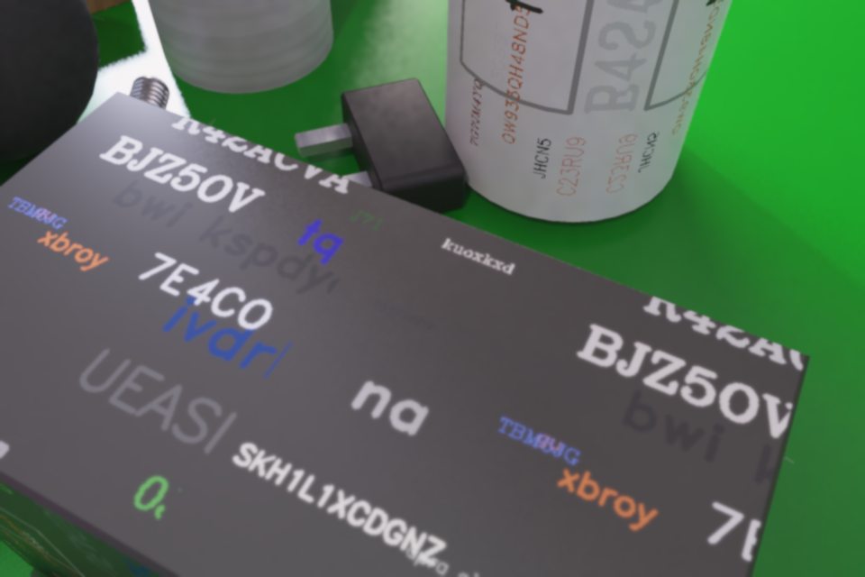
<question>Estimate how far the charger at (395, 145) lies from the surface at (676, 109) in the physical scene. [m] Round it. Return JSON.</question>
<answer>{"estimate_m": 0.08}</answer>
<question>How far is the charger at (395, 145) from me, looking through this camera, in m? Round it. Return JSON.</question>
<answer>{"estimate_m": 0.22}</answer>
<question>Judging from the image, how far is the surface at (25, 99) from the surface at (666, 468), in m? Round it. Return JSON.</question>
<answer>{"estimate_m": 0.19}</answer>
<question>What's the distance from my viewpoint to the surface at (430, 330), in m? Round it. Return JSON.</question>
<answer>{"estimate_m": 0.11}</answer>
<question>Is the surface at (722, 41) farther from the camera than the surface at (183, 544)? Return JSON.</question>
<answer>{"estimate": true}</answer>
